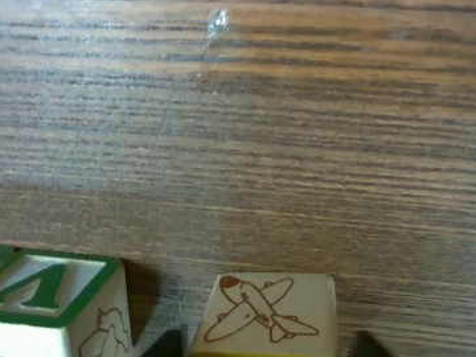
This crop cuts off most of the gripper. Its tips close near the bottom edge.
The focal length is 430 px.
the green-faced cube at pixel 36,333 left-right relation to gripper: left
